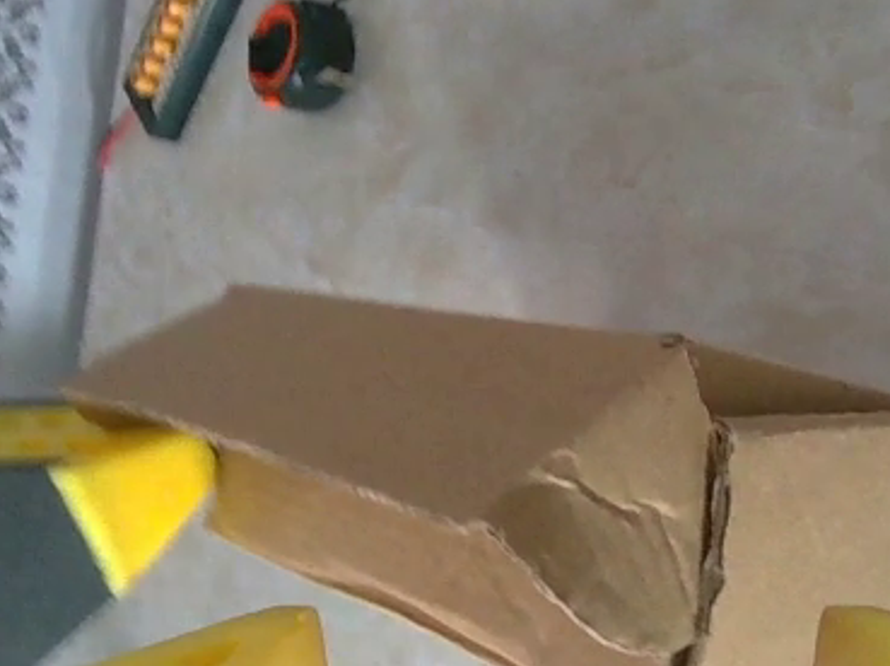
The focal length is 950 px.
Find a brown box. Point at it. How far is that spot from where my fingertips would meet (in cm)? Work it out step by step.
Where the fingertips would meet: at (571, 653), depth ≈ 9.3 cm
Brown box: at (630, 515), depth ≈ 13.9 cm
Forward = object depth - fingertip depth = 13.9 - 9.3 = 4.6 cm
Right of the fingertips ≈ 0.9 cm
Down from the fingertips ≈ -0.3 cm
Total distance = √(forward² + right² + down²) = √(4.6² + 0.9² + (-0.3)²) = 4.7 cm
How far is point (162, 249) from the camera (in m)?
0.604
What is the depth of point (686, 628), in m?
0.145
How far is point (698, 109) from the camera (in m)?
0.337
